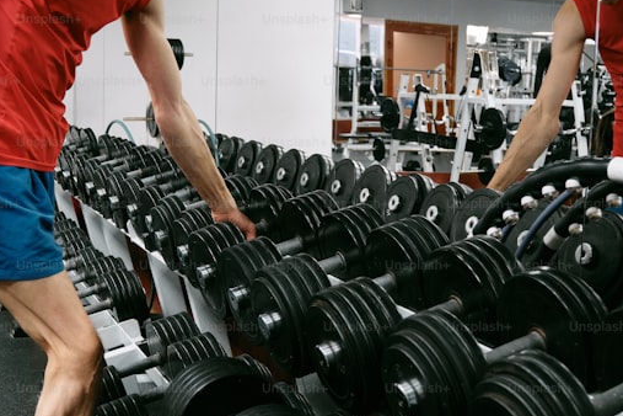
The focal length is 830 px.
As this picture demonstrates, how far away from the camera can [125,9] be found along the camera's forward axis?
1.92 metres

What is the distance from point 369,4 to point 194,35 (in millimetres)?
1765

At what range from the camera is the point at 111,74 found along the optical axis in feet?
20.8

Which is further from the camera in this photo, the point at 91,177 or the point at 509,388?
the point at 91,177

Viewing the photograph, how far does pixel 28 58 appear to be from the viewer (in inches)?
65.6

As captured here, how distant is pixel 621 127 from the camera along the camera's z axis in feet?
7.57

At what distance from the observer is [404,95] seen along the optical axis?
4273 mm

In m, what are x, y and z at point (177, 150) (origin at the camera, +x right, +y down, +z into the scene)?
(-0.35, -0.15, 2.17)

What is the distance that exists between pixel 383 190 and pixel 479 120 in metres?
0.74

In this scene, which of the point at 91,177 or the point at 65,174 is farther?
the point at 65,174

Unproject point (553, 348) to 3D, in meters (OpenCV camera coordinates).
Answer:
(0.45, 0.26, 1.55)

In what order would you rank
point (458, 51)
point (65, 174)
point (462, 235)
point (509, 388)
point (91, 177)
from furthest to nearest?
point (65, 174) > point (91, 177) > point (458, 51) > point (462, 235) > point (509, 388)

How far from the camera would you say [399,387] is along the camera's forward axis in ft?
4.79

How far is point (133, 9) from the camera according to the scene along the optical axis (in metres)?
1.95

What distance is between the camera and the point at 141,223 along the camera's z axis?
324 cm

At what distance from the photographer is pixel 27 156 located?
1.67 metres

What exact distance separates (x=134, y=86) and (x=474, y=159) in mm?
3419

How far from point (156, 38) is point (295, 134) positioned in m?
3.57

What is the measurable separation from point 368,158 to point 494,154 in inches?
84.1

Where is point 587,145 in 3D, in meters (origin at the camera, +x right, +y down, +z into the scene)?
(0.81, -0.18, 2.46)

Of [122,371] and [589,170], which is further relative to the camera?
[122,371]

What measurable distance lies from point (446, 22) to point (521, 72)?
71 cm

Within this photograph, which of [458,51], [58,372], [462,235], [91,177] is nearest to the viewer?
[58,372]
